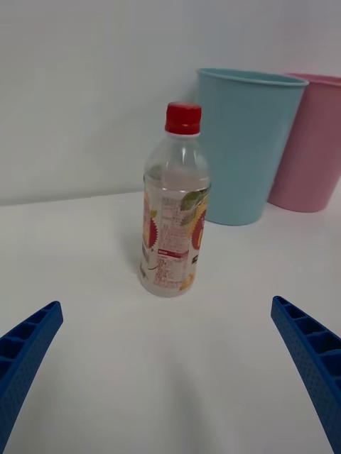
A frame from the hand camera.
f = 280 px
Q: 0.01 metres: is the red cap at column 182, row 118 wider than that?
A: Yep.
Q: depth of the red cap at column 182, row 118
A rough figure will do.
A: 0.24 metres.
